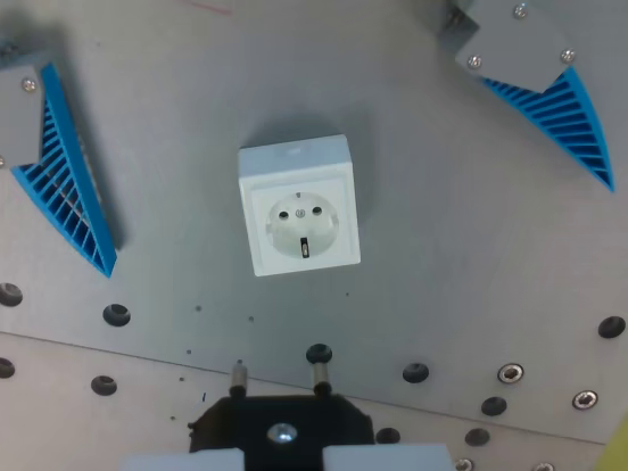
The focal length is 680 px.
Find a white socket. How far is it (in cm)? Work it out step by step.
Location: (295, 184)
Opposite edges: (291, 142), (308, 268)
Size in the image = √((308 − 291)² + (268 − 142)²) = 127 px
Real size ≈ 7.3 cm
Distance from the camera = focal length × real size ÷ size in the image = 680 × 7.3 ÷ 127 = 39.1 cm
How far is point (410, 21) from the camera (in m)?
0.369
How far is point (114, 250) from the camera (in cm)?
42.5
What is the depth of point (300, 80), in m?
0.384
